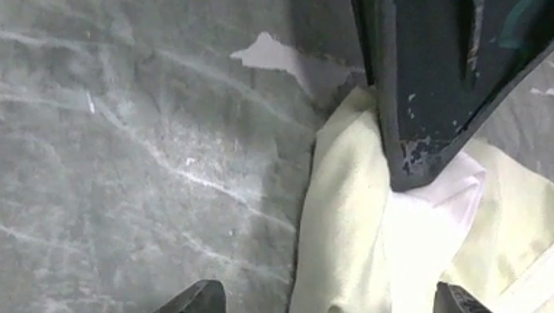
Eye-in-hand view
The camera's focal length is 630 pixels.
Find the distance between the underwear seen at x=454, y=265 and the camera. No need to be exact.
Answer:
Approximately 18 cm
how far past the point at x=60, y=268 is the point at x=514, y=210, depth-wise
No need to be exact.
Answer:
Approximately 6 cm
Please report the distance between the lens and the point at x=460, y=197. No need to be exact.
Answer:
Approximately 18 cm
Tell me if the point at x=80, y=63 is nearer to the camera than 8 cm.
Answer:
No
Is the point at x=226, y=83 nearer than 29 cm to the camera or not?
Answer:
Yes
Is the point at x=26, y=293 more distant from the camera than 30 cm?
Answer:
No
